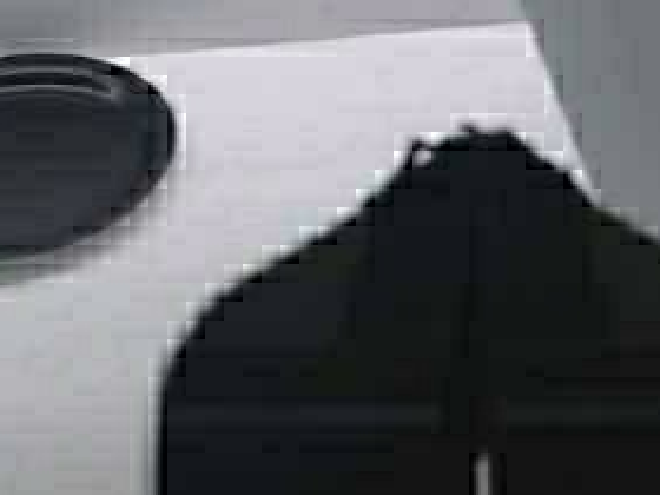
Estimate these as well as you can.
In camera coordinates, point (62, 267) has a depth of 0.843 m.
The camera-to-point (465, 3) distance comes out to 0.922 m.
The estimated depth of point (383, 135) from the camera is 0.912 m.
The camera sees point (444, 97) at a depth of 0.933 m.
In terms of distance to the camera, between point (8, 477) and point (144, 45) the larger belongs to point (144, 45).
